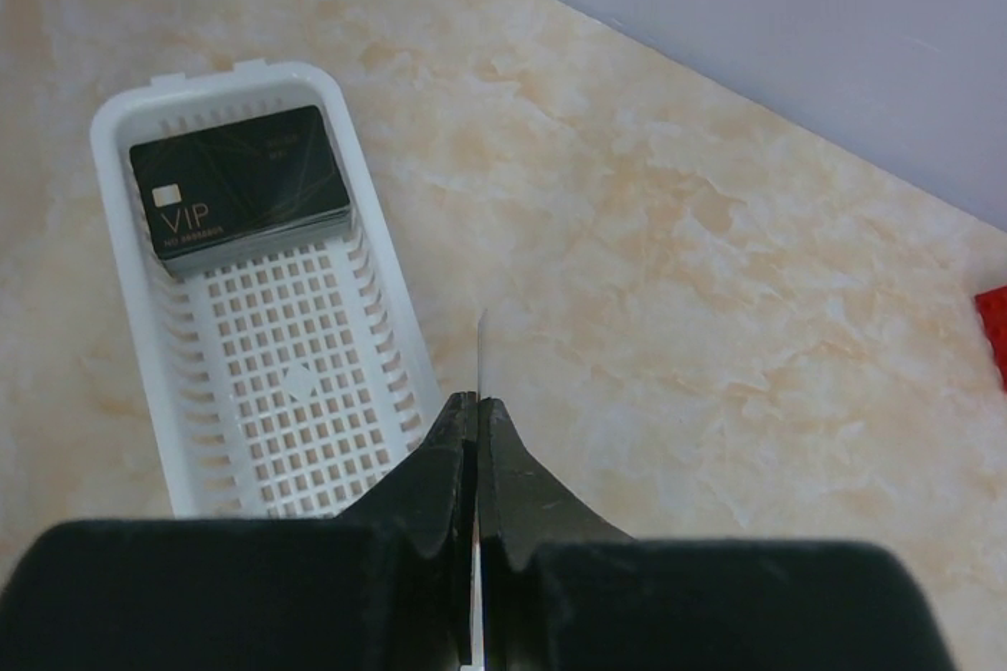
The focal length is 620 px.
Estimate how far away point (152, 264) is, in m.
0.262
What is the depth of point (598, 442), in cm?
30.1
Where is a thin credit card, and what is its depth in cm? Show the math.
Location: (234, 179)
Edges: (143, 204), (331, 153)
Span in the image = sqrt((331 - 143)^2 + (204 - 153)^2) = 195 px
Physical span ≈ 8.5 cm
Distance from the camera = focal length * physical span / span in the image = 620 * 8.5 / 195 = 27.0 cm
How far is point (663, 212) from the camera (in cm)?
33.9
